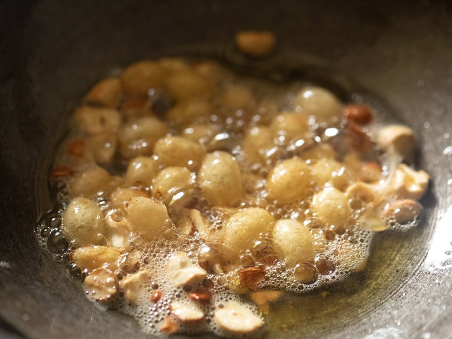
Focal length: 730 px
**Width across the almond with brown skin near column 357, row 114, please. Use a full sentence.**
The real-world width of the almond with brown skin near column 357, row 114 is close to 7 millimeters.

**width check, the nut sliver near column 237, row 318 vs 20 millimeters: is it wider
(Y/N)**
N

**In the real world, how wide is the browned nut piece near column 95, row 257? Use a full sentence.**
Width-wise, the browned nut piece near column 95, row 257 comes in at 6 millimeters.

